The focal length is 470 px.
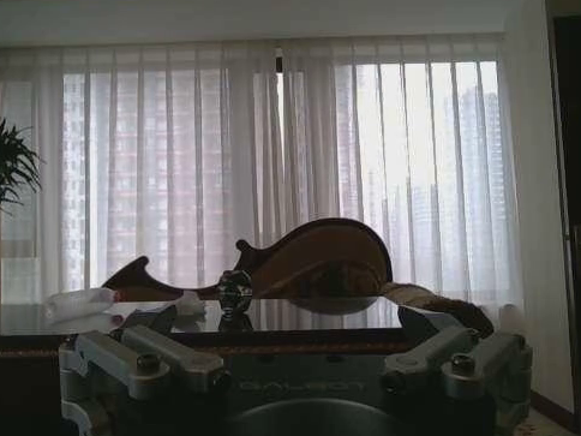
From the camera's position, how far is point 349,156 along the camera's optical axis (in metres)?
3.191

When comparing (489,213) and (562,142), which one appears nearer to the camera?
(562,142)

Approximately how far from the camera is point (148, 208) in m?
3.095

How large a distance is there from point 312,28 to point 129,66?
4.172ft

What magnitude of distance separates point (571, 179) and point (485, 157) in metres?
1.026

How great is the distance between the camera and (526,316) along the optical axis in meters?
2.698

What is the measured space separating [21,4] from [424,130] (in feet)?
8.267

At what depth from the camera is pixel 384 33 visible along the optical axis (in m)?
3.010

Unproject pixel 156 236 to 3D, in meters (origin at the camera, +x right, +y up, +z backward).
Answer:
(-0.894, -0.118, -3.092)

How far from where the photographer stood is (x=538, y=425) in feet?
7.820

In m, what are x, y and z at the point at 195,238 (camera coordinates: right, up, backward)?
(-0.637, -0.134, -3.105)

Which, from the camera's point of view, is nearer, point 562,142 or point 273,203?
point 562,142

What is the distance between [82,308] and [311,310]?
56.4cm

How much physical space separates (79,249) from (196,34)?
5.260 feet

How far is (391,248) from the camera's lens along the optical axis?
3.158m

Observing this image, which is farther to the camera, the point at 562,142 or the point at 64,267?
the point at 64,267

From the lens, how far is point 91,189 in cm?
308.4

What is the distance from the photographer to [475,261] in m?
3.173

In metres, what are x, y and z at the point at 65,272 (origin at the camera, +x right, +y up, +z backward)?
(-1.505, -0.361, -3.061)

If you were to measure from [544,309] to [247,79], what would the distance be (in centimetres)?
224.2

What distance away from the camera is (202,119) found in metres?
3.137
